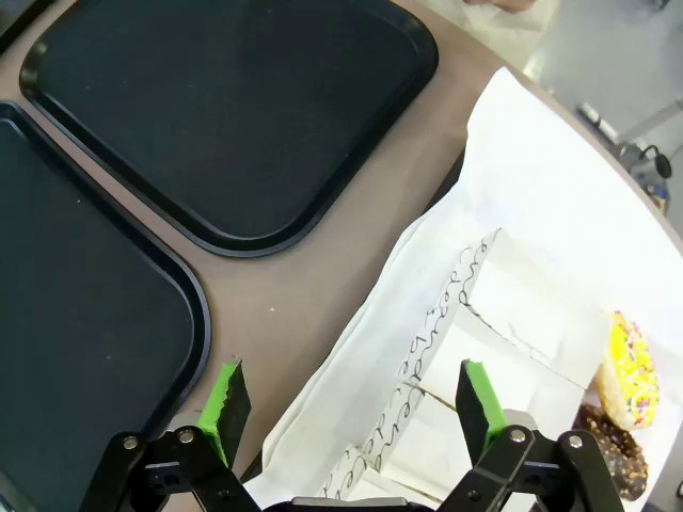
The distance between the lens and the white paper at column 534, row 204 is 25 cm.
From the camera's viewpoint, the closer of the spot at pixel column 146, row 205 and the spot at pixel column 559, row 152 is the spot at pixel column 146, row 205.
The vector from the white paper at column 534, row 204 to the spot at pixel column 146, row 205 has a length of 26 cm.
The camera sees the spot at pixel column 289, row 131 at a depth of 24 cm.
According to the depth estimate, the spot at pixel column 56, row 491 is 17 cm from the camera.
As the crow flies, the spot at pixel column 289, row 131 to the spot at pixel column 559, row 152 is 20 cm.
